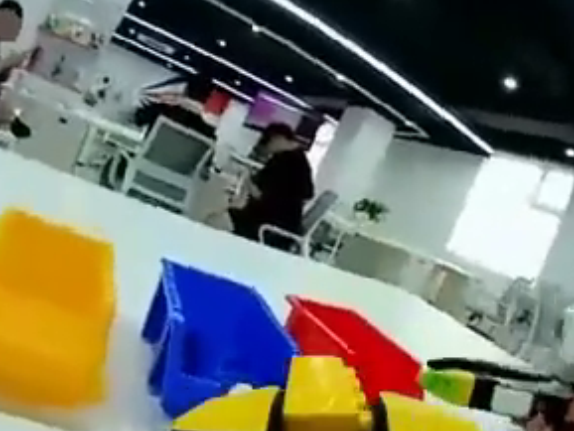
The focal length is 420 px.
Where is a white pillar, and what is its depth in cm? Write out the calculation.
Position in the image: (360, 142)
Endpoints: (330, 145), (378, 166)
Span in the image = sqrt((378 - 330)**2 + (166 - 145)**2) = 52 px
Physical span ~ 73.4 cm
Depth = focal length * physical span / span in the image = 420 * 73.4 / 52 = 592.8 cm
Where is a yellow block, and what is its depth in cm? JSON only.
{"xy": [326, 406], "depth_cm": 9.3}
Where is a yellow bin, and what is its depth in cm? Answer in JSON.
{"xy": [52, 271], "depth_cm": 33.6}
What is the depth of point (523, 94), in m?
3.863
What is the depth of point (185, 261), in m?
0.693
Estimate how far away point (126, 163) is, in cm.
262.1
